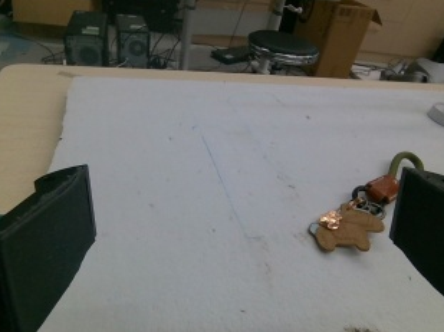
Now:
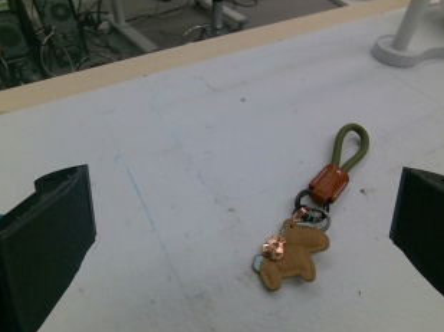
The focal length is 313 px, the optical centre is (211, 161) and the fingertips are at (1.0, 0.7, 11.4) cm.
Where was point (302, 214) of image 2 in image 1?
[359, 203]
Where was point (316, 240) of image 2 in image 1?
[372, 223]
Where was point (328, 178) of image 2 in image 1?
[385, 183]
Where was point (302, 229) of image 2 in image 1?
[358, 213]
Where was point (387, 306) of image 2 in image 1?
[437, 296]
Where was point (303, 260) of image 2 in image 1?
[359, 235]
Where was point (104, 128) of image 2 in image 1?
[185, 106]
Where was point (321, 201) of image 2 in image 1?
[377, 199]
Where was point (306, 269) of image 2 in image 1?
[361, 242]
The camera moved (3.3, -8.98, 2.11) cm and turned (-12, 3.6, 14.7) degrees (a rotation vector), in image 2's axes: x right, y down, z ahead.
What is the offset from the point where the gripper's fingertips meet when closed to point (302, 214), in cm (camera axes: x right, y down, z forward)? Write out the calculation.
In image 1: (359, 203)
Lens distortion: small
Without the rotation = (359, 203) rotated by (12, -3.6, -14.7) degrees = (334, 102)
Parallax in y = 102 - 214 = -112 px
Pixels from centre = 102 - 161 = -59 px
Depth = (focal length * move down - pixels from centre * move ahead) / parallax = (313 * (-8.98) - (-59) * 2.11) / (-112) = (-2810.74 - (-124.49)) / (-112) = -2686.25 / (-112) = 24.0 cm
Right of the camera = (x - centre x) * depth / focal length = (302 - 211) * 24.0 / 313 = 7.0 cm
Down from the camera = (y - centre y) * depth / focal length = (214 - 161) * 24.0 / 313 = 4.1 cm
From the fingertips = (right, down, depth) - fingertips = (7.0, 4.1, 24.0) - (1.0, 0.7, 11.4) = (6.0, 3.4, 12.6) cm
Between the fingers? no
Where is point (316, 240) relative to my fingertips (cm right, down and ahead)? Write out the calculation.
In image 1: (372, 223)
Lens distortion: small
Without the rotation = (372, 223) rotated by (12, -3.6, -14.7) degrees = (349, 118)
Parallax in y = 118 - 240 = -122 px
Pixels from centre = 118 - 161 = -43 px
Depth = (focal length * move down - pixels from centre * move ahead) / parallax = (313 * (-8.98) - (-43) * 2.11) / (-122) = (-2810.74 - (-90.73)) / (-122) = -2720.01 / (-122) = 22.3 cm
Right of the camera = (x - centre x) * depth / focal length = (316 - 211) * 22.3 / 313 = 7.5 cm
Down from the camera = (y - centre y) * depth / focal length = (240 - 161) * 22.3 / 313 = 5.6 cm
From the fingertips = (right, down, depth) - fingertips = (7.5, 5.6, 22.3) - (1.0, 0.7, 11.4) = (6.5, 4.9, 10.9) cm
Between the fingers? no
